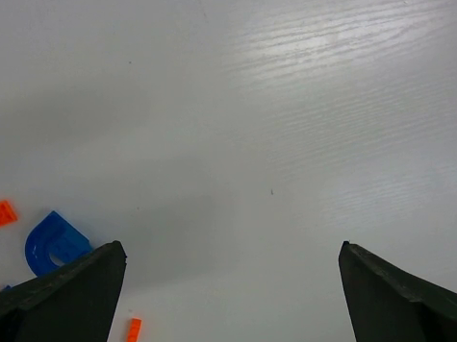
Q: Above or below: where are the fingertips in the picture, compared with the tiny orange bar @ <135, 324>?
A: Above.
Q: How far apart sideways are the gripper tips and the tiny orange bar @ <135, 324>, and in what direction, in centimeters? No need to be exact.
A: 8 centimeters left.
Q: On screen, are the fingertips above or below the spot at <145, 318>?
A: Above.
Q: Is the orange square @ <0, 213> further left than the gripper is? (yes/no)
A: Yes.
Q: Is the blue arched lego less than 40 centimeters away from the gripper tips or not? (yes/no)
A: Yes.
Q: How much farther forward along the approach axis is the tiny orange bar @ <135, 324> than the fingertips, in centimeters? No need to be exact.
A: 4 centimeters.
